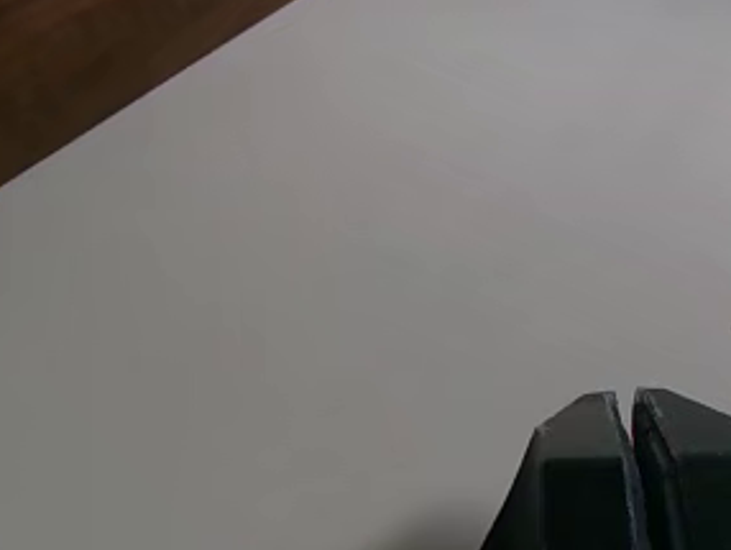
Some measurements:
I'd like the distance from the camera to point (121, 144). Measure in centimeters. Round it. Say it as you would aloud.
Seventeen centimetres
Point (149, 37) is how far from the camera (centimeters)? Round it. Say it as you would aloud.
Eighteen centimetres
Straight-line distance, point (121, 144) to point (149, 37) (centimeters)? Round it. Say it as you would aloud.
Two centimetres
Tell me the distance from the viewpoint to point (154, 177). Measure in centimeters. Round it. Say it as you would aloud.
Sixteen centimetres
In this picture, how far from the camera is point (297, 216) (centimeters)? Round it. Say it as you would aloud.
Sixteen centimetres
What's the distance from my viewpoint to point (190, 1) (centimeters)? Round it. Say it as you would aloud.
Eighteen centimetres
